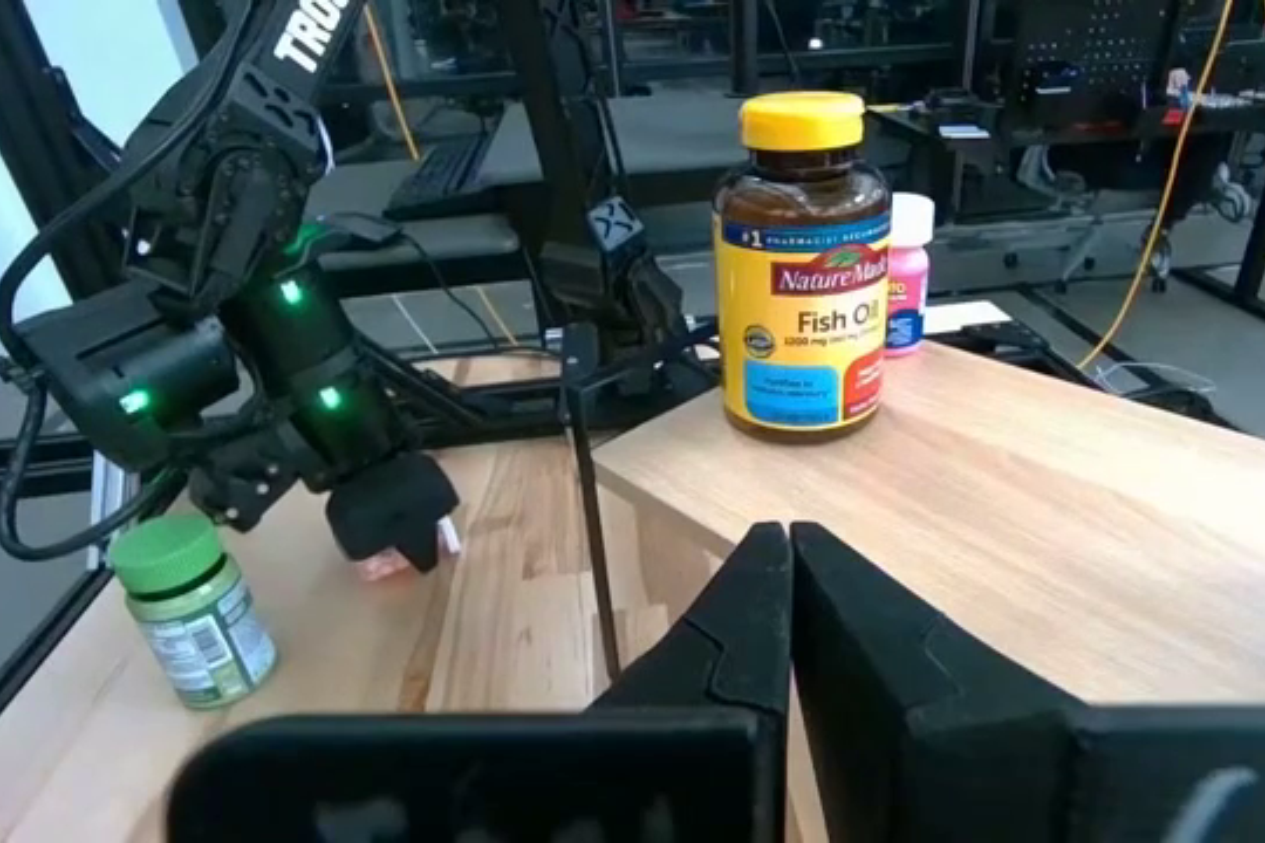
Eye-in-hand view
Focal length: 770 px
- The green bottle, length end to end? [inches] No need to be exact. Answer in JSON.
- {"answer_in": 4}
